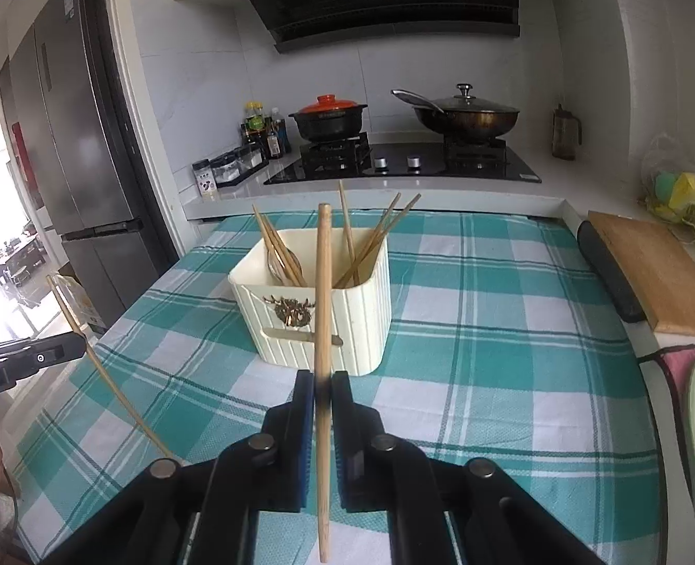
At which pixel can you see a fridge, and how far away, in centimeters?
[67,143], 75.8 centimeters

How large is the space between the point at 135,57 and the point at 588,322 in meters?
1.163

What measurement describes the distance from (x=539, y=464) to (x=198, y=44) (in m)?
1.355

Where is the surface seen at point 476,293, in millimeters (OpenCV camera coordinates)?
(194, 15, 452)

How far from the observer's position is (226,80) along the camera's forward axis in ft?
3.221

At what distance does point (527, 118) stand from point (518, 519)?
1.289 meters

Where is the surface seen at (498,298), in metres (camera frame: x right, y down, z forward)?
(0.225, 0.022, 0.435)

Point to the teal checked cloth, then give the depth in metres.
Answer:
[508, 350], 0.353 metres

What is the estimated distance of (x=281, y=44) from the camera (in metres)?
0.927

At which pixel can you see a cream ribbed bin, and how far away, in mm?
[358,330], 317 mm

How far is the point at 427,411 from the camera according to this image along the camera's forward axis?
309 millimetres

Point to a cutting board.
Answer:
(658, 278)

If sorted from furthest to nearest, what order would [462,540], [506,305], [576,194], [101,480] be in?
[576,194]
[506,305]
[101,480]
[462,540]

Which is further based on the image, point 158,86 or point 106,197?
point 106,197

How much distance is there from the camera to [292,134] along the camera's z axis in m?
1.226

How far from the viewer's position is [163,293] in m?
0.570

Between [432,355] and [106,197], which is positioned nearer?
[432,355]

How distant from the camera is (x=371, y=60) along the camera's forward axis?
0.990 meters

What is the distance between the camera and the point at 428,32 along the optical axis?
0.817m

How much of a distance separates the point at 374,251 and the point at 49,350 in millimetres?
334

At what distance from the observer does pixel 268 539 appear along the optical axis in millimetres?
207
